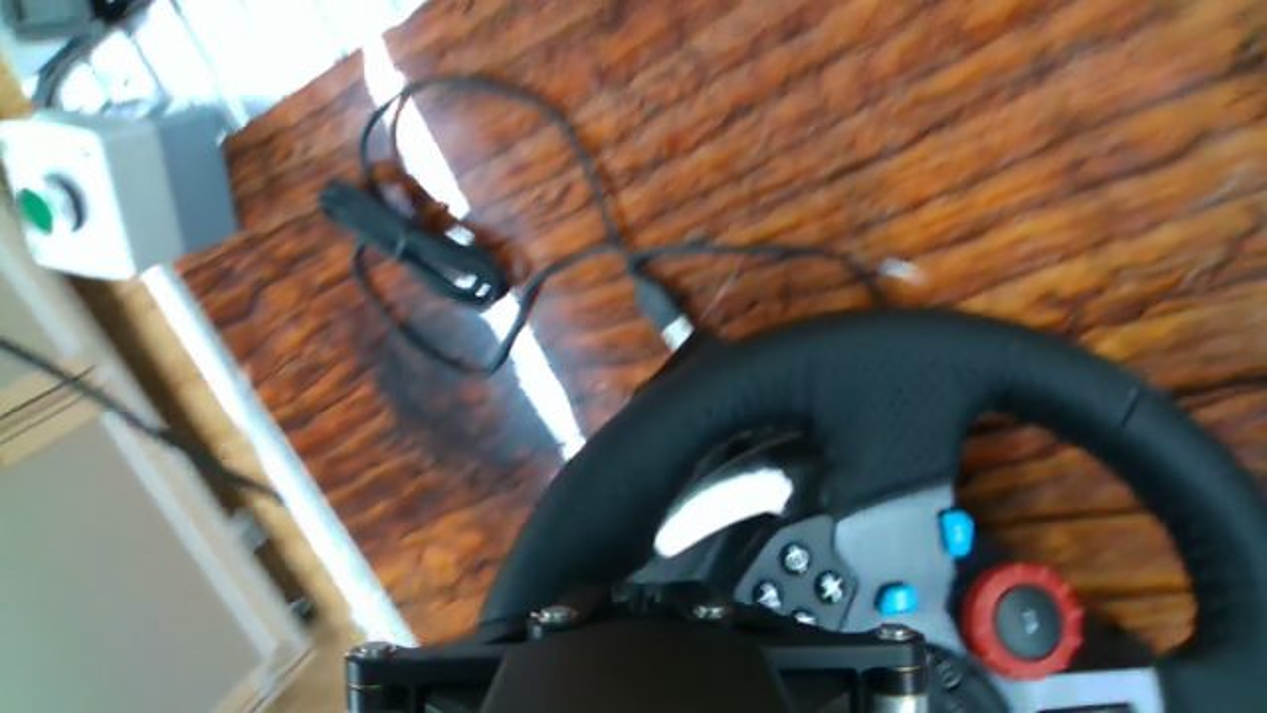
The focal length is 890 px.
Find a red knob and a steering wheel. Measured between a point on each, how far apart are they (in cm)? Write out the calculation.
Red knob: pixel (1022, 612), depth ≈ 27.7 cm
Steering wheel: pixel (885, 379), depth ≈ 27.3 cm
Offset across the image ≈ 8.4 cm
Depth offset = 27.7 − 27.3 = 0.4 cm
Total distance = √(offset across the image² + depth offset²) = √(8.4² + 0.4²) = 8.4 cm
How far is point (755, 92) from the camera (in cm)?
36.6
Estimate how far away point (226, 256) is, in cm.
52.3
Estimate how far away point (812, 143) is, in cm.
36.7
